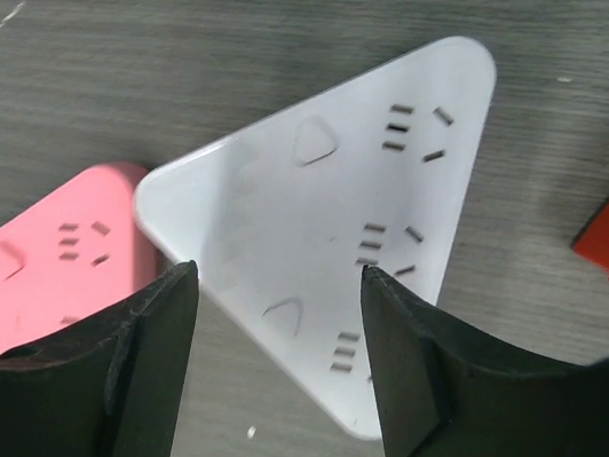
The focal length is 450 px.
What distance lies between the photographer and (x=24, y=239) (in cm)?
18.6

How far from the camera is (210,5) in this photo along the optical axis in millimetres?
195

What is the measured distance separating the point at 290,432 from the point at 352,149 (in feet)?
0.463

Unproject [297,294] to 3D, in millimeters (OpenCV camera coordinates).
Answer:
(-3, 24, 164)

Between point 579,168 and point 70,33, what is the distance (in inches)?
9.18

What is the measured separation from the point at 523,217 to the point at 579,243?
0.072ft

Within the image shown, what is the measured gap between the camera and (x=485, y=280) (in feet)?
0.617

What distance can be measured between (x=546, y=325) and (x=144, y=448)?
16.1 cm

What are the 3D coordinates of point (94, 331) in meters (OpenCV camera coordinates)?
(-0.041, 0.020, 0.087)

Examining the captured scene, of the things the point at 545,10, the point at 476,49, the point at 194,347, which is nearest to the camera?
the point at 476,49

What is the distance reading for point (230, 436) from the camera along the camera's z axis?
223 mm

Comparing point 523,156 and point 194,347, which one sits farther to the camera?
point 194,347

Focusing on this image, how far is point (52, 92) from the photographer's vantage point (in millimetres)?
216

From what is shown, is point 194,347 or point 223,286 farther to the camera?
point 194,347

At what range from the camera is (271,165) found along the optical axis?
156 millimetres

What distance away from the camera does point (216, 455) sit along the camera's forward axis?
22.6cm

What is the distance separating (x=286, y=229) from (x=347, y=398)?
2.72 inches

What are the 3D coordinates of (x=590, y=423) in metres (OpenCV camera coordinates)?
(0.027, 0.019, 0.044)

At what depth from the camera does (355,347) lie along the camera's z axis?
0.167 meters

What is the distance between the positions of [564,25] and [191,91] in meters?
0.153

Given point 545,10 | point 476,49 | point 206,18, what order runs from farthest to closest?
point 206,18
point 545,10
point 476,49

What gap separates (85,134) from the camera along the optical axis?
0.215 m

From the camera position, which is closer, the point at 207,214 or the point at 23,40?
the point at 207,214
